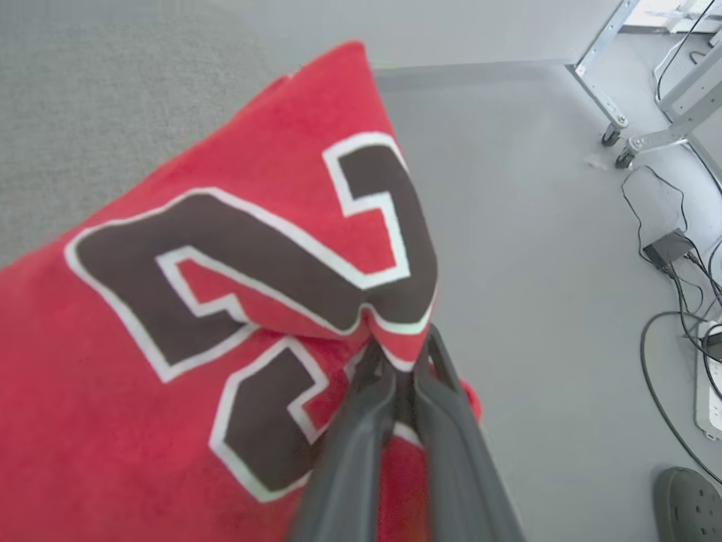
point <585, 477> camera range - 38.6 cm
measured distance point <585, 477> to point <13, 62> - 60.8 cm
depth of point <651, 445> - 39.7 cm
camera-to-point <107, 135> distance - 23.2 cm
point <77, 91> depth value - 24.5 cm
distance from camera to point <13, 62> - 24.7 cm
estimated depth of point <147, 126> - 24.2 cm
